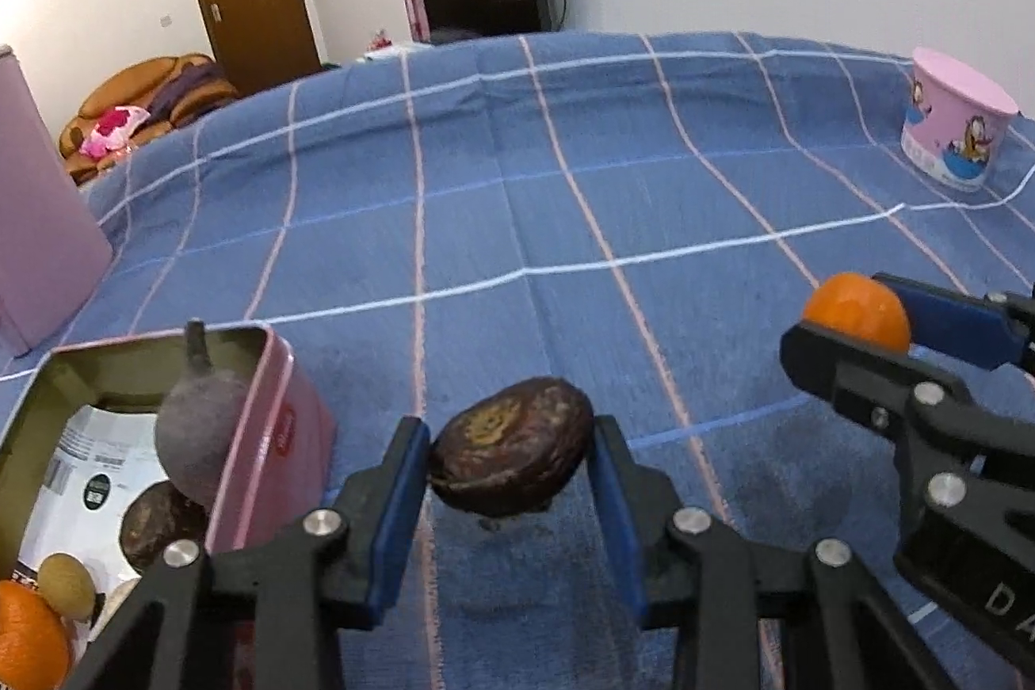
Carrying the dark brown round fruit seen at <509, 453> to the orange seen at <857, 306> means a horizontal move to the right in the frame.
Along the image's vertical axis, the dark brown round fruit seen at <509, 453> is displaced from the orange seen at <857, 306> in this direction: down.
